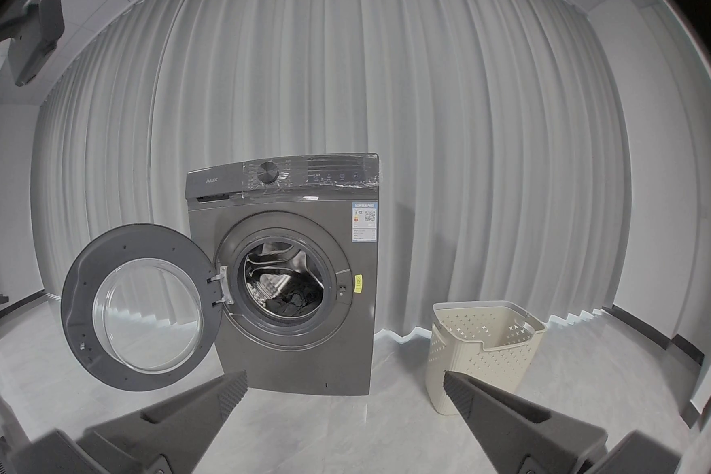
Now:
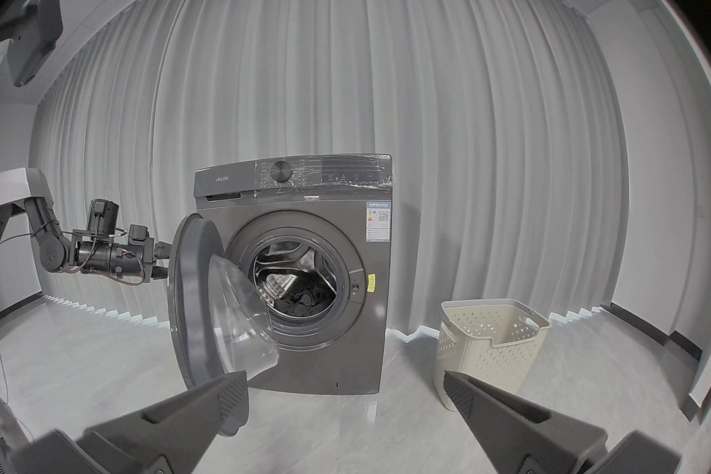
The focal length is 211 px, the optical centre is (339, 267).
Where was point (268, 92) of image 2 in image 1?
[262, 93]
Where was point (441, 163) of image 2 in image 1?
[436, 163]
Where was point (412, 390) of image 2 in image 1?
[404, 392]
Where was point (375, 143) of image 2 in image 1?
[368, 142]
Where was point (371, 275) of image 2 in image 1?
[358, 276]
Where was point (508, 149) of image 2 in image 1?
[505, 148]
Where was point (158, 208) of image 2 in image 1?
[155, 208]
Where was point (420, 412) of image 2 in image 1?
[410, 415]
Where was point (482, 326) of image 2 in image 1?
[477, 328]
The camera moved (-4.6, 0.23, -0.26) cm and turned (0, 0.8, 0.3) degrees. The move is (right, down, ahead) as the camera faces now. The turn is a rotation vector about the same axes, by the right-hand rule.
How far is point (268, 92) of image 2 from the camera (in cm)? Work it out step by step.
Match in image 1: (262, 93)
Lens distortion: too large to triangulate
Depth by eye ≈ 83.4 cm
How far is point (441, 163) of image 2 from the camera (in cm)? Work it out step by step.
Match in image 1: (436, 163)
Lens distortion: too large to triangulate
Depth by eye ≈ 90.1 cm
